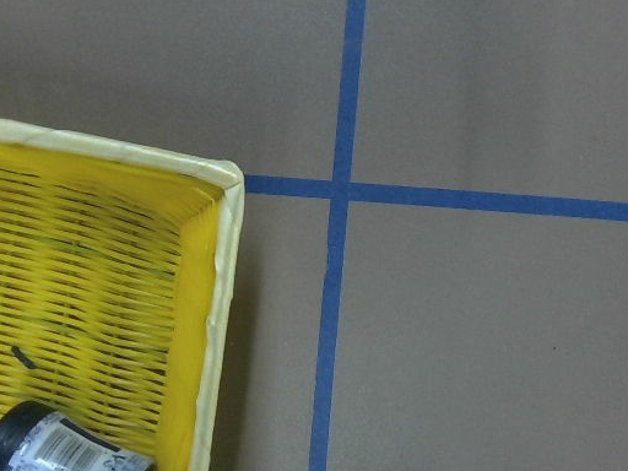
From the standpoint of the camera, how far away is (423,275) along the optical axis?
0.311 m

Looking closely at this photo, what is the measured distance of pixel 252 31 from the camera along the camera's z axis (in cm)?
31.2

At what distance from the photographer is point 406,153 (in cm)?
31.0

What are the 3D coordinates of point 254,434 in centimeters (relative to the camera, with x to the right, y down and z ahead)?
(-3.4, 11.3, 31.7)

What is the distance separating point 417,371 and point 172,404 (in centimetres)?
13.3

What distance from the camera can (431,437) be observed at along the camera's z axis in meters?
0.313

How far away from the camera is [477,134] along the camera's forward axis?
30.8cm

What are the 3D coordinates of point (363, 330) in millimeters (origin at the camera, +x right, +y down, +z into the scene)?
(28, 53, 313)

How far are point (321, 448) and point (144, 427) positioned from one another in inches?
3.93

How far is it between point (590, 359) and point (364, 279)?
0.433 ft

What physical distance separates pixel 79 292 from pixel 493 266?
22.8 cm

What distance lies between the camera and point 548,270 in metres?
0.308

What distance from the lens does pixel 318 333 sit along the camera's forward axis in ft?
1.029

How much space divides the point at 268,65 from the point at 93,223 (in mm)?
128

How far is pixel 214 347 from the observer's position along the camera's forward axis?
0.244 m

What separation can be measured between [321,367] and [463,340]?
0.080 meters

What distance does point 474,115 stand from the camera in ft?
1.011

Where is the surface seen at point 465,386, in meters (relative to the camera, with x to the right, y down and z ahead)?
(0.084, 0.084, 0.312)
